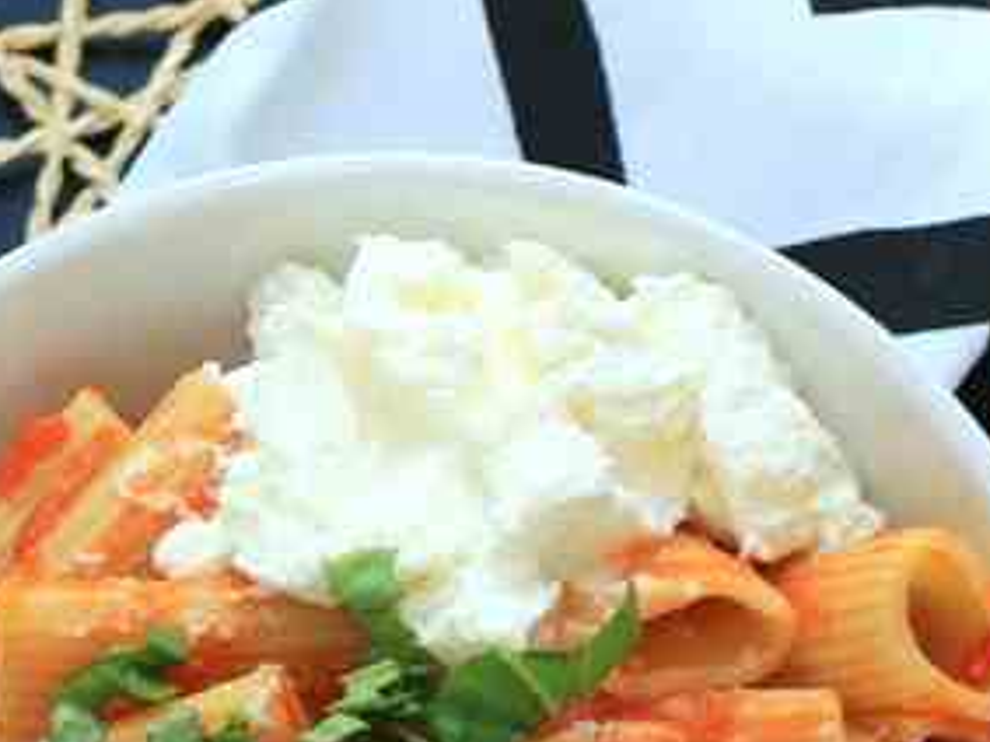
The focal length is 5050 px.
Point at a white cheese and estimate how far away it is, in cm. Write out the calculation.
Location: (505, 435)
Edges: (246, 435), (827, 435)
Span in the image = 827 - 246 = 581 px
True span ≈ 6.3 cm
Distance from the camera = focal length * true span / span in the image = 5050 * 6.3 / 581 = 54.8 cm
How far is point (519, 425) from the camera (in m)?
0.543
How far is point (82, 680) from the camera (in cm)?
54.3
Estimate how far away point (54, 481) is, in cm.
57.2
